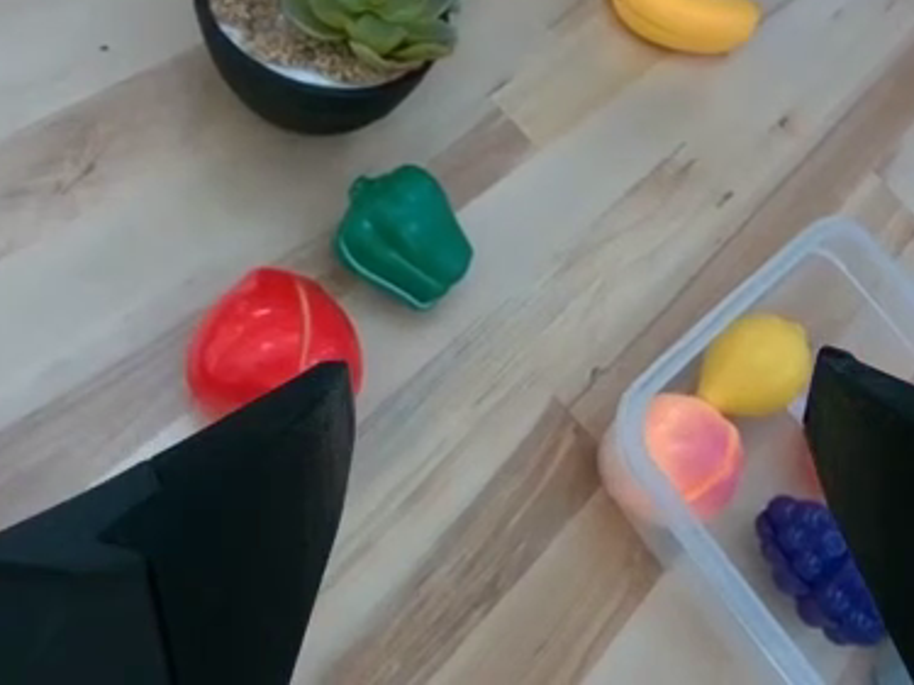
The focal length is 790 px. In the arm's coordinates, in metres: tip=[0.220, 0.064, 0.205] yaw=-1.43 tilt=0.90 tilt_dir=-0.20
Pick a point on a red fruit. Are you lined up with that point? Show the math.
Red fruit: pixel (276, 330)
Spot straight below the gripper: (305, 560)
Error right in the picture ≈ -0.026 m
Error up in the picture ≈ 0.066 m
Picture right, in the arm's axes = (cos(yaw), sin(yaw)) = (cos(-1.43), sin(-1.43)) = (0.140, -0.990)
Picture up, in the arm's axes = (-sin(yaw), cos(yaw)) = (0.990, 0.140)
Move = error right × picture right + error up × picture up = -0.026 × (0.140, -0.990) + 0.066 × (0.990, 0.140) = (0.062, 0.035) m
Goal = tip + move = (0.220, 0.064) + (0.062, 0.035) = (0.282, 0.099) m
Length of the move = √(0.062² + 0.035²) = 0.071 m
Lined up (within 0.02 m)? 0.071 ≥ 0.02, so no
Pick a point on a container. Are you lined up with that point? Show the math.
Container: pixel (827, 293)
Spot straight below the gripper: (305, 560)
Error right in the picture ≈ 0.259 m
Error up in the picture ≈ 0.145 m
Picture right, in the arm's axes = (cos(yaw), sin(yaw)) = (cos(-1.43), sin(-1.43)) = (0.140, -0.990)
Picture up, in the arm's axes = (-sin(yaw), cos(yaw)) = (0.990, 0.140)
Move = error right × picture right + error up × picture up = 0.259 × (0.140, -0.990) + 0.145 × (0.990, 0.140) = (0.180, -0.236) m
Goal = tip + move = (0.220, 0.064) + (0.180, -0.236) = (0.400, -0.172) m
Length of the move = √(0.180² + (-0.236)²) = 0.297 m
Lined up (within 0.02 m)? 0.297 ≥ 0.02, so no
